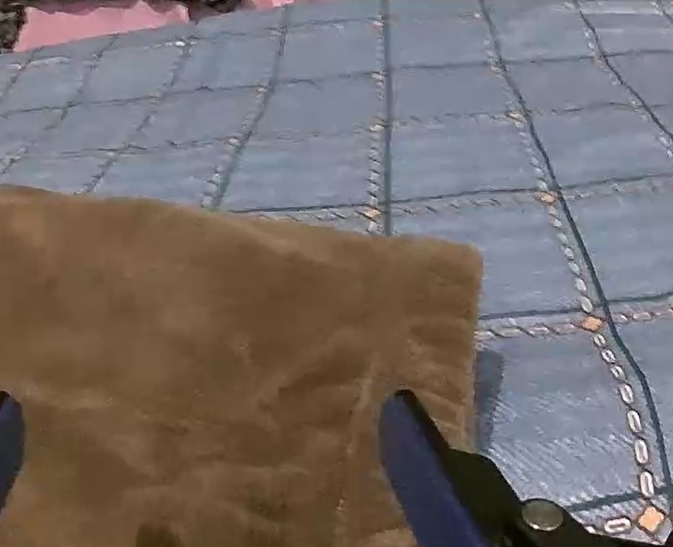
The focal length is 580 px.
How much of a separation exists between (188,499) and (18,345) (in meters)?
0.10

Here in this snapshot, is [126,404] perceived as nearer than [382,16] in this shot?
Yes

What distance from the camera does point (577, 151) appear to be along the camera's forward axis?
44.8 cm

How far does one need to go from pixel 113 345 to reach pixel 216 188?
0.27 m

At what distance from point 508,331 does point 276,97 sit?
38.5cm

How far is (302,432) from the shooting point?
177mm

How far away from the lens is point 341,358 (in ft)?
0.63

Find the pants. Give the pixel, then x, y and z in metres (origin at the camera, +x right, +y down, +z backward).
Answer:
[194,436], at (-0.044, 0.053, -0.178)

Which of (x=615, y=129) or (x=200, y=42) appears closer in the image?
(x=615, y=129)

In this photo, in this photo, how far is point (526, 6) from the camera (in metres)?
0.68

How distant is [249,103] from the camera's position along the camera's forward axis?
0.59 m

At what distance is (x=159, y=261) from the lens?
0.22 meters

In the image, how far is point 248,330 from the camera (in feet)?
0.66

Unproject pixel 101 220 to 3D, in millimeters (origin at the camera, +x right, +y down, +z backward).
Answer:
(-101, -23, -234)

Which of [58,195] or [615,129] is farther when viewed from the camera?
[615,129]

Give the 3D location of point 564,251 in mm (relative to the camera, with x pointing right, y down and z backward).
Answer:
(151, -13, -359)

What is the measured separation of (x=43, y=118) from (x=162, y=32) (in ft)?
0.73

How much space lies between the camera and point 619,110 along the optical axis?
492mm
